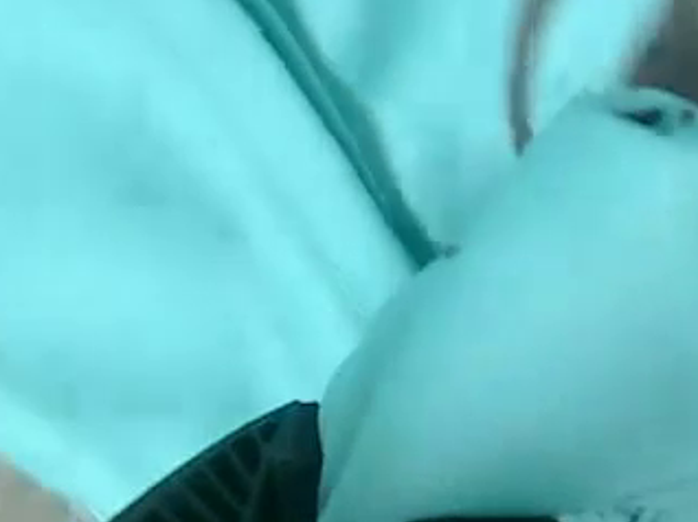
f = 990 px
The z-distance from the camera to the spot at (222,444) is 12 centimetres.
In the depth comparison of the spot at (523,505) and the spot at (47,378), the closer one is the spot at (523,505).
The distance from the camera to the spot at (185,58) is 14 centimetres.
Depth-wise, the spot at (77,356) exceeds the spot at (231,459) by 4 centimetres.
